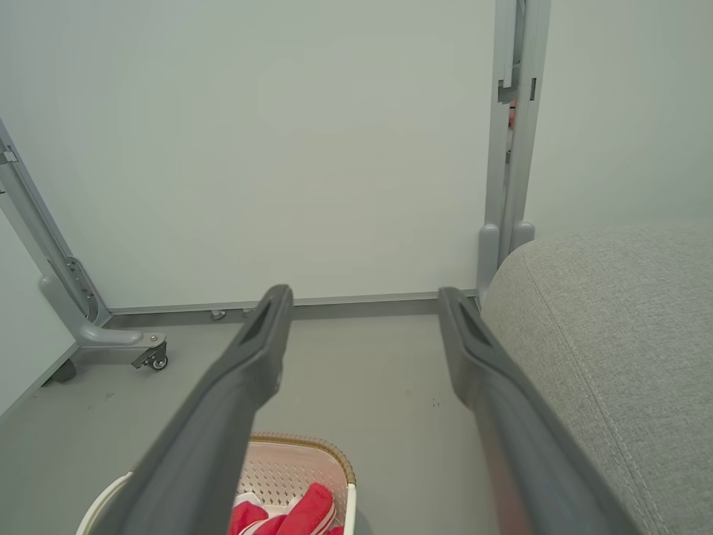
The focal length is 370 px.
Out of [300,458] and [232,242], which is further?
[232,242]

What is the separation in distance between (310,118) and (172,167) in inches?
11.83

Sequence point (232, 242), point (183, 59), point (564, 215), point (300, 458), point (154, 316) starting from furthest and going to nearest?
point (154, 316) → point (232, 242) → point (564, 215) → point (183, 59) → point (300, 458)

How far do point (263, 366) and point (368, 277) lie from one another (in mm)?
736

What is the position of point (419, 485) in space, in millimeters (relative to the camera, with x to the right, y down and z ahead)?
(94, 326, 539)

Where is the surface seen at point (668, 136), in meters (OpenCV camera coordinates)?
(0.548, -0.230, 0.623)

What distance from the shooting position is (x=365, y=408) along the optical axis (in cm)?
66.5

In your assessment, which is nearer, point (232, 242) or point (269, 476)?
point (269, 476)

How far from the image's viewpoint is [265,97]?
64.2cm

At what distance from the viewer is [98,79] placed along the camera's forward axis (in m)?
0.639

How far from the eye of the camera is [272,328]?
91 mm

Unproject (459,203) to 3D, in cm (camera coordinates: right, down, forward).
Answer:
(20.3, -12.4, 71.6)

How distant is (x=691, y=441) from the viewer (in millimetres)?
217

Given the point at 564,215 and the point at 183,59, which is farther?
the point at 564,215

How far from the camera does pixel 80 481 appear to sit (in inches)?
23.89

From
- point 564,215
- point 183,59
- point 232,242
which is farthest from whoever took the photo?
point 232,242

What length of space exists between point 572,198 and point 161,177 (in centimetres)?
81.3

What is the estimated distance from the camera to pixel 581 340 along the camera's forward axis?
312mm

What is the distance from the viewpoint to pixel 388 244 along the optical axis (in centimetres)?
77.3

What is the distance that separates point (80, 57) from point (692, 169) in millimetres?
1123

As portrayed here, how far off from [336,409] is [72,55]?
0.798m

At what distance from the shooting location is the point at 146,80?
63.7 centimetres

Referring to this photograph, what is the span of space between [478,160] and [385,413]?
0.491m
